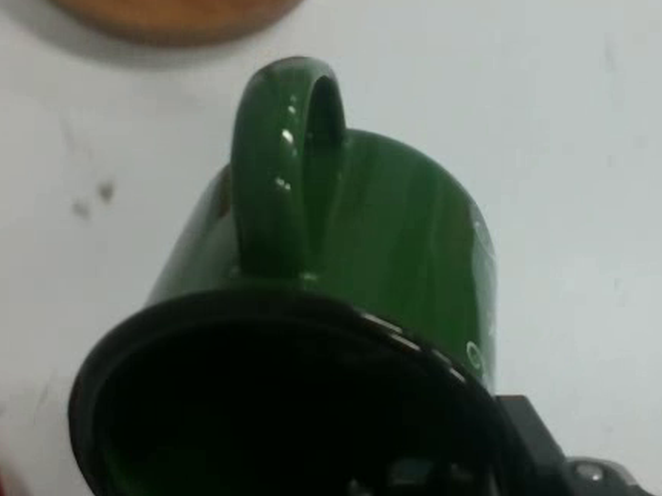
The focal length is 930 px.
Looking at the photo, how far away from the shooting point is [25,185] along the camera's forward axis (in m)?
0.36

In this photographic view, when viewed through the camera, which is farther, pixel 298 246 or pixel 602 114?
pixel 602 114

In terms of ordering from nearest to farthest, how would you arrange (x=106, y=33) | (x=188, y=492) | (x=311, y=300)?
(x=311, y=300) < (x=188, y=492) < (x=106, y=33)

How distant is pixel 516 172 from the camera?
0.38m

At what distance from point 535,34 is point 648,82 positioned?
0.05m

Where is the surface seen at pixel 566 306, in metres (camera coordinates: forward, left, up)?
(0.364, -0.092, -0.023)

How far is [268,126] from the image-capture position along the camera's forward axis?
140 millimetres

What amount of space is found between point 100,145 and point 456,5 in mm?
165

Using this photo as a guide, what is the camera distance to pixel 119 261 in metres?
0.35

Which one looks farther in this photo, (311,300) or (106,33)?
(106,33)

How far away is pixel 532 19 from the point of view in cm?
41.1

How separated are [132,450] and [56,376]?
15.9 cm

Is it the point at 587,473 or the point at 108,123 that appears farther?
the point at 108,123

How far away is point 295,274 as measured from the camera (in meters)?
0.14

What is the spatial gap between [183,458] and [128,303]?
158mm

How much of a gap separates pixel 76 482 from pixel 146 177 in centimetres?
11.9

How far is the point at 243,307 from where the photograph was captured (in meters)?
0.14

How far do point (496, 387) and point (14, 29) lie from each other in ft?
0.78

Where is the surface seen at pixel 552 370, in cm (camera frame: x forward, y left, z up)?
(35.4, -8.4, -4.7)

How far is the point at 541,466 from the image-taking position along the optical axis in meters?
0.14

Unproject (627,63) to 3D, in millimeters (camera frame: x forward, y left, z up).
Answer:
(408, -128, 80)

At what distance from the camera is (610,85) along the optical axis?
403 millimetres

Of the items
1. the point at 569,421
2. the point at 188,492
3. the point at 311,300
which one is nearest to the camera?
the point at 311,300
